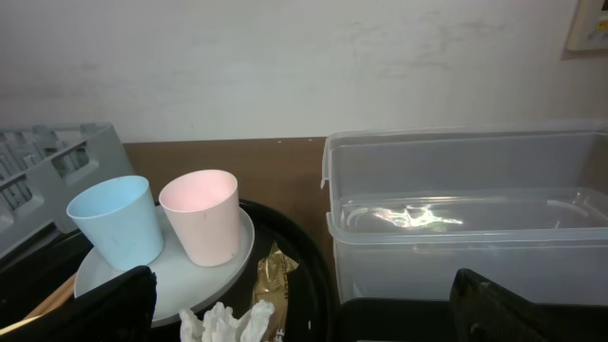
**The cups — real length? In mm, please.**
Around 102 mm long.

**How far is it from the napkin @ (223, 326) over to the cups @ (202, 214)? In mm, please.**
Looks like 102 mm.

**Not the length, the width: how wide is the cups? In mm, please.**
Best guess: 66 mm.

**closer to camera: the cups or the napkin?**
I'd say the napkin.

